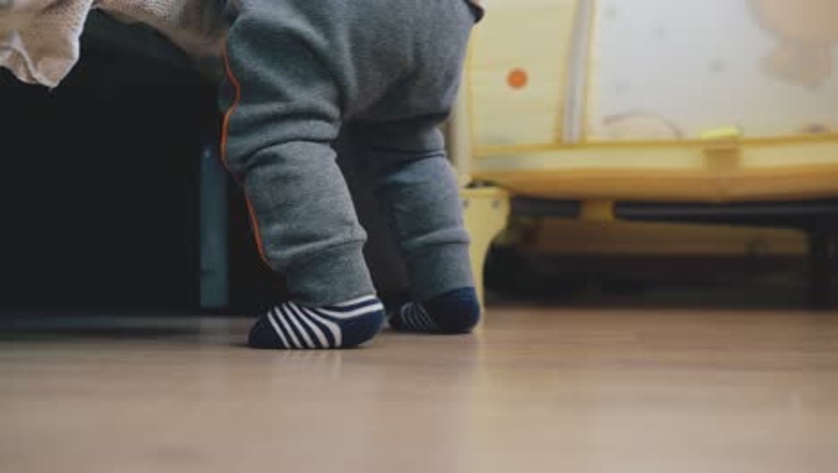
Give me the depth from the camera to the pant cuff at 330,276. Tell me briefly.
It's 1.21 m away.
